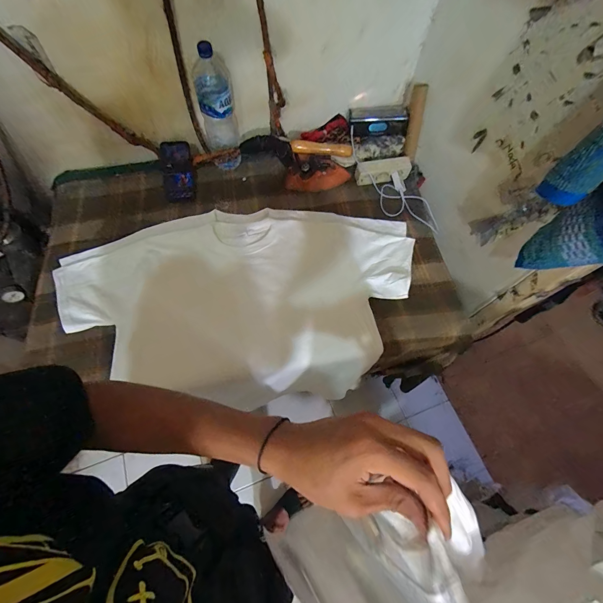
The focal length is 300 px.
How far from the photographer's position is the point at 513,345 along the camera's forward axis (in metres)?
1.74

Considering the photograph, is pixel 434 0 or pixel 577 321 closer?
pixel 434 0

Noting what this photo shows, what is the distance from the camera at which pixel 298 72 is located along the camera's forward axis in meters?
0.81

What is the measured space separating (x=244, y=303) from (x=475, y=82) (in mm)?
792

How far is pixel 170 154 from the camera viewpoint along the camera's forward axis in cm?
88.6

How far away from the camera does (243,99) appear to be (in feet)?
2.66

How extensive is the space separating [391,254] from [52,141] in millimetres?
983

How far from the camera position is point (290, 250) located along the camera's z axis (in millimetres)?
813

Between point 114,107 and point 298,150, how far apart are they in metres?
0.55

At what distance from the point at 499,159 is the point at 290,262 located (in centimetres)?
54.9

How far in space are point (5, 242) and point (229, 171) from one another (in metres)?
0.71

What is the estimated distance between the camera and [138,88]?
2.763 feet

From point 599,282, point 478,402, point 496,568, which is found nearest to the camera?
point 496,568

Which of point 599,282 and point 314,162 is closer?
point 314,162

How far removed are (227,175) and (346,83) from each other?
425mm

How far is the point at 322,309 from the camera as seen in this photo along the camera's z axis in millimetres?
741

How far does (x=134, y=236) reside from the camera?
32.12 inches

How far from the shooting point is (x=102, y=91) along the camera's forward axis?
826mm

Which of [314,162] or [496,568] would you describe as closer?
[496,568]

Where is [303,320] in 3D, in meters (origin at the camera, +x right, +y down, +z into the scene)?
(0.006, 0.047, 0.730)

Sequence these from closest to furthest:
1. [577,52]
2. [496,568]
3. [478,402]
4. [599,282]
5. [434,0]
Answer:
[577,52] → [496,568] → [434,0] → [478,402] → [599,282]

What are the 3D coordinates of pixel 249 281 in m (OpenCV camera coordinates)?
(-0.132, -0.052, 0.771)

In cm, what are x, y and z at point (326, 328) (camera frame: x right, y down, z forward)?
(5.8, 6.5, 72.3)
